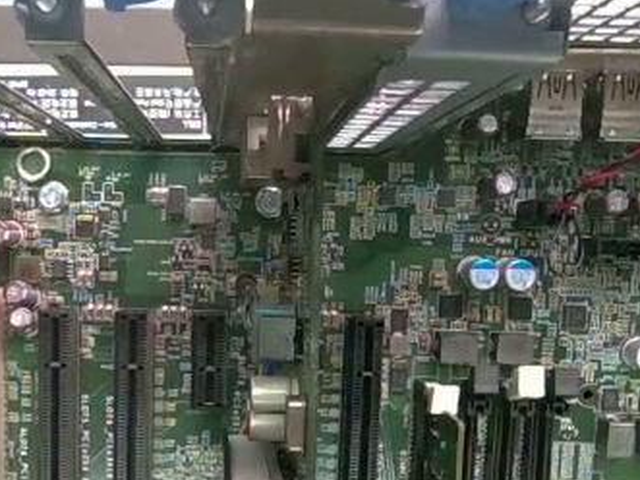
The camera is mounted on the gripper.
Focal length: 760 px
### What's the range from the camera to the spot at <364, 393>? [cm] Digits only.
20

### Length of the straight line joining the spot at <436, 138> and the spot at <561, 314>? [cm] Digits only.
6

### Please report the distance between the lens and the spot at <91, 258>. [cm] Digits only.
20

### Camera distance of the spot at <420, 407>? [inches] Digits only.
8

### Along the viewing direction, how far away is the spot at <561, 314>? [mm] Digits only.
213

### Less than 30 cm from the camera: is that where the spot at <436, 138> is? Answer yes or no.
Yes

